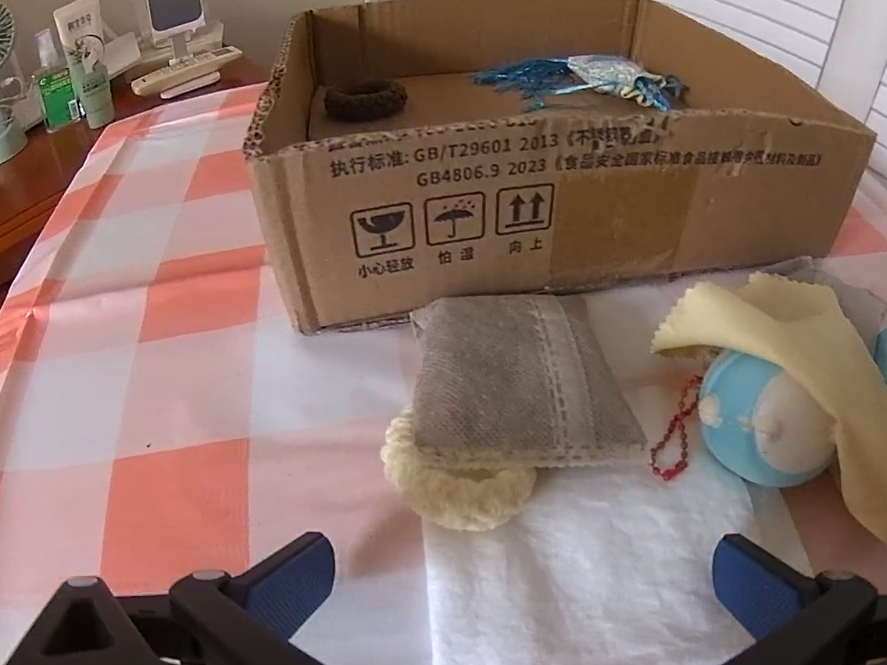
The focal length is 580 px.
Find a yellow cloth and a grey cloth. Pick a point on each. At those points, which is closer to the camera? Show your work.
Yellow cloth: at (880, 488), depth ~ 14.9 cm
Grey cloth: at (515, 378), depth ~ 17.2 cm
Depths: 14.9 < 17.2
Answer: yellow cloth
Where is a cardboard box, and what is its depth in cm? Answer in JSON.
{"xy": [463, 194], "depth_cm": 18.0}
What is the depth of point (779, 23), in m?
0.42
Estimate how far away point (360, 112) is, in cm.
29.1
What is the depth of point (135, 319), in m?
0.21
